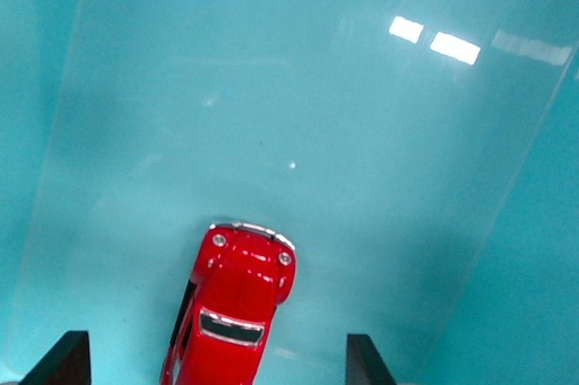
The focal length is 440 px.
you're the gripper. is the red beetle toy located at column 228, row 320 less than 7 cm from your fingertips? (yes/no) Yes.
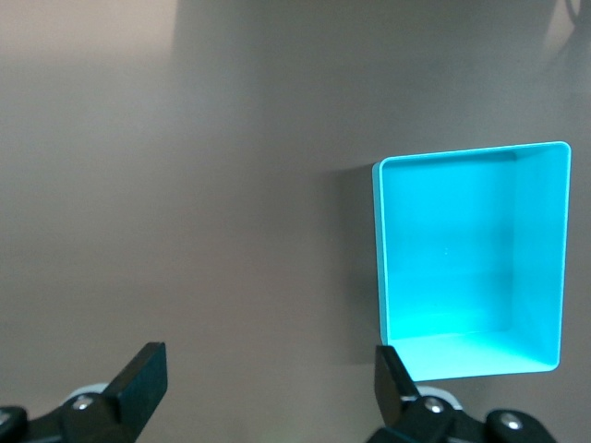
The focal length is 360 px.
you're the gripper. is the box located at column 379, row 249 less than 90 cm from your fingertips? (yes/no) Yes.
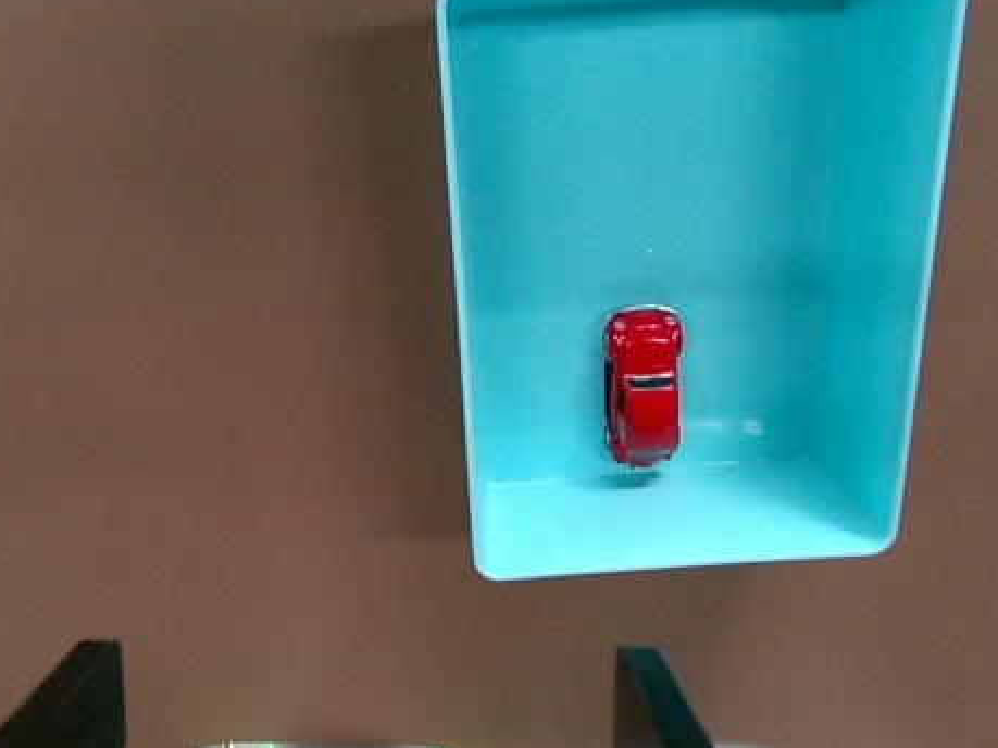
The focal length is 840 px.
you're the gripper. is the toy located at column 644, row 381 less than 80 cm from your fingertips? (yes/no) Yes.
